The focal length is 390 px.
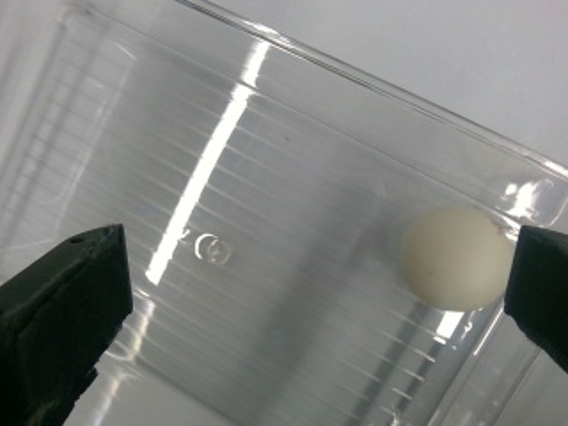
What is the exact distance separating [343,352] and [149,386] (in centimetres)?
10.5

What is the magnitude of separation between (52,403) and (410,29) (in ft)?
0.62

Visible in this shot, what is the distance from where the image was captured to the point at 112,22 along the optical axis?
199mm

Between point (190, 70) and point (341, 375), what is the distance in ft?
0.55

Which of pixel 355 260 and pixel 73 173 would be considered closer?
pixel 355 260

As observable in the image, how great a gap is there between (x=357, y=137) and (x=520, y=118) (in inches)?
2.83

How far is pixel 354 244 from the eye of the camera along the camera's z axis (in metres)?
0.18

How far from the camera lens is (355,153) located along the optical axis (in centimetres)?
18.1

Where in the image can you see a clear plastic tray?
[281, 116]

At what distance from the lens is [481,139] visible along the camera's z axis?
17.3 centimetres

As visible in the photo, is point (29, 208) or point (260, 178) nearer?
point (260, 178)

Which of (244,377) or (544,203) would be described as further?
(244,377)

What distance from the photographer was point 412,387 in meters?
0.18

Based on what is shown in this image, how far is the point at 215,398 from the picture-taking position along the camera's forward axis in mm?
198

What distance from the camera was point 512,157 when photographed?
0.17 meters

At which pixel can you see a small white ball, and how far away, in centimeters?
[451,258], 17.6 centimeters

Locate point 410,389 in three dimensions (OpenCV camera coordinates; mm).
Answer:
(60, 83, 181)

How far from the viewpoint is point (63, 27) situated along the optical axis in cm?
20.3

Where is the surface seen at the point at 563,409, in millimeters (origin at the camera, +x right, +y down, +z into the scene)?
(124, 87, 170)
